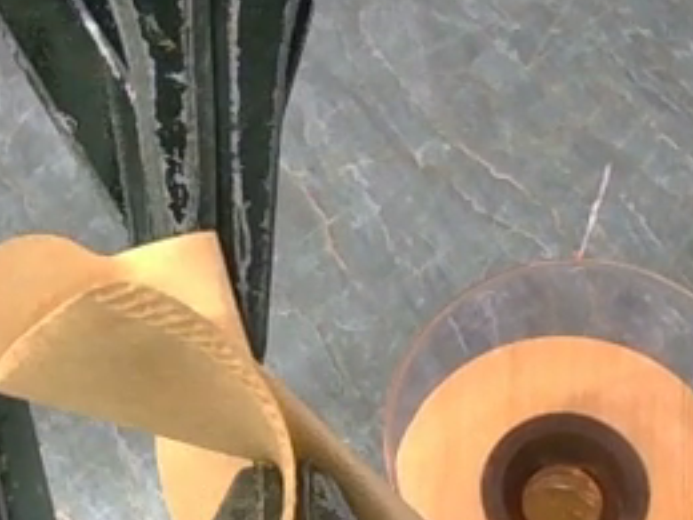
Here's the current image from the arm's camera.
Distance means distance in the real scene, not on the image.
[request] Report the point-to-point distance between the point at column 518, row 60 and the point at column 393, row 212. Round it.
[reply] about 12 centimetres
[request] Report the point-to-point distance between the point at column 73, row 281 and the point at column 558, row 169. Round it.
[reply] about 52 centimetres
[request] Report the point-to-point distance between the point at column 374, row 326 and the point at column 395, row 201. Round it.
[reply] about 7 centimetres
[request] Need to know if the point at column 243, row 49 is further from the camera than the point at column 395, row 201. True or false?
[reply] false
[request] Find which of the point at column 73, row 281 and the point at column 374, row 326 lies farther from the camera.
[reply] the point at column 374, row 326
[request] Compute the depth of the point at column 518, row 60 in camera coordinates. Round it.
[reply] about 66 centimetres
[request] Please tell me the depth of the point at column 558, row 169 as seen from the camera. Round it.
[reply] about 62 centimetres
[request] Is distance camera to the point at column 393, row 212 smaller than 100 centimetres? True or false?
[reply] true
